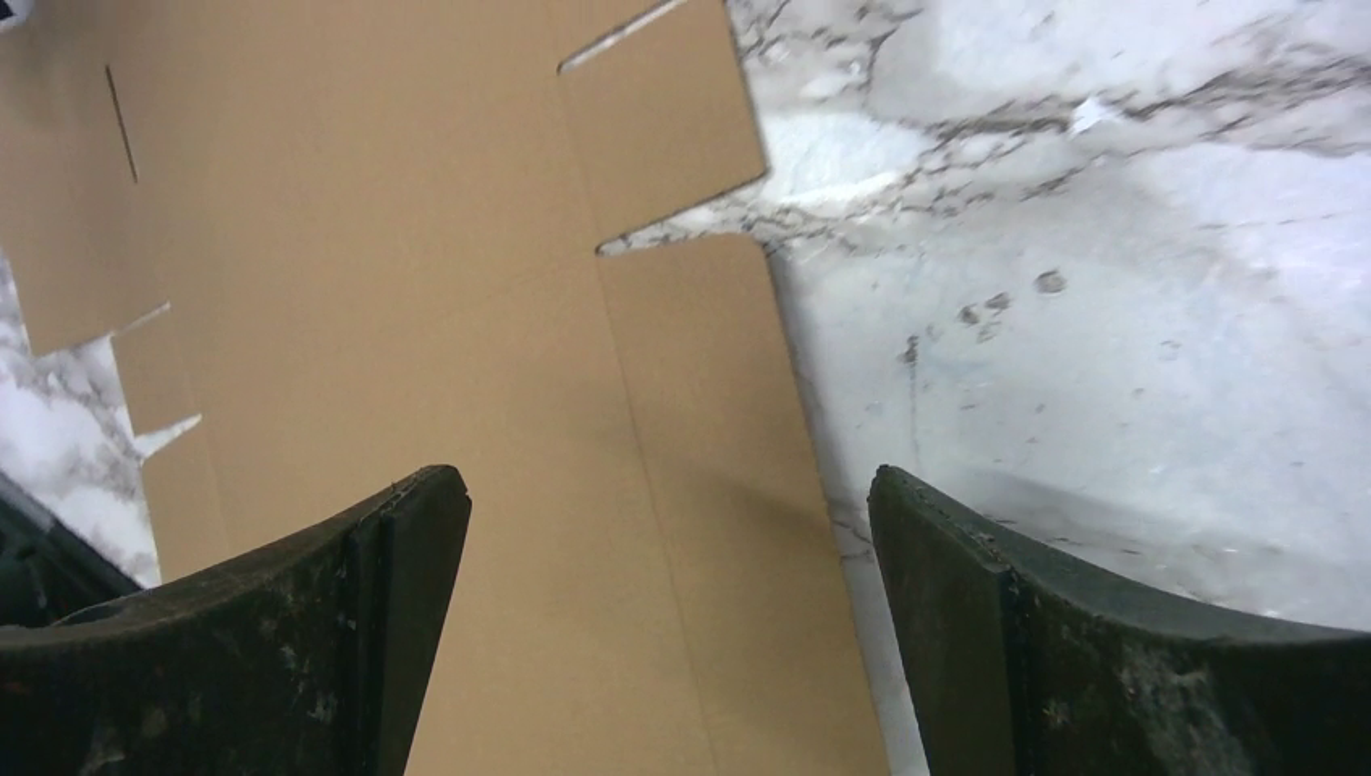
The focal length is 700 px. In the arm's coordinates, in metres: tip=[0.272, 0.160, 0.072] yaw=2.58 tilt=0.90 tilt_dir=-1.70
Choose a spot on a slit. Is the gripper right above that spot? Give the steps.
Slit: at (107, 65)
Going straight down, the gripper lands at: (770, 443)
Offset right in the image ≈ -0.349 m
Offset up in the image ≈ 0.172 m
Image right, in the arm's axes = (cos(yaw), sin(yaw)) = (cos(2.58), sin(2.58)) = (-0.846, 0.533)
Image up, in the arm's axes = (-sin(yaw), cos(yaw)) = (-0.533, -0.846)
Move = offset right × image right + offset up × image up = -0.349 × (-0.846, 0.533) + 0.172 × (-0.533, -0.846) = (0.204, -0.332) m
Goal = tip + move = (0.272, 0.160) + (0.204, -0.332) = (0.476, -0.172) m
Length of the move = √(0.204² + (-0.332)²) = 0.390 m
Lined up (within 0.02 m)? 0.390 ≥ 0.02, so no
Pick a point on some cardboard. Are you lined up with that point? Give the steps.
Cardboard: at (330, 170)
Going straight down, the gripper lands at: (770, 443)
Offset right in the image ≈ -0.183 m
Offset up in the image ≈ 0.100 m
Image right, in the arm's axes = (cos(yaw), sin(yaw)) = (cos(2.58), sin(2.58)) = (-0.846, 0.533)
Image up, in the arm's axes = (-sin(yaw), cos(yaw)) = (-0.533, -0.846)
Move = offset right × image right + offset up × image up = -0.183 × (-0.846, 0.533) + 0.100 × (-0.533, -0.846) = (0.102, -0.182) m
Goal = tip + move = (0.272, 0.160) + (0.102, -0.182) = (0.374, -0.022) m
Length of the move = √(0.102² + (-0.182)²) = 0.209 m
Lined up (within 0.02 m)? 0.209 ≥ 0.02, so no
